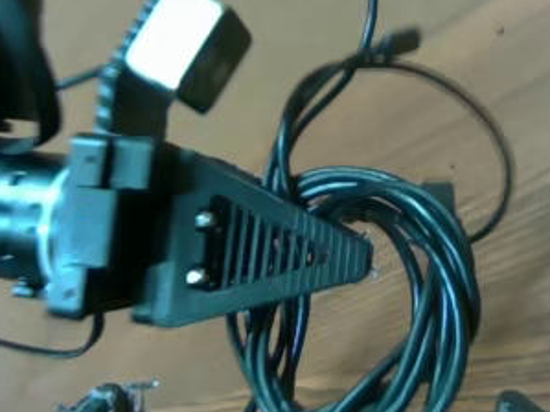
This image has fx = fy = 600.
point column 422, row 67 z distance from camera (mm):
576
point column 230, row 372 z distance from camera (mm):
537
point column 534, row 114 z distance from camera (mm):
418
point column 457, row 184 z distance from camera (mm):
442
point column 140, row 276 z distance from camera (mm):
226
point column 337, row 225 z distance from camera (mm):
232
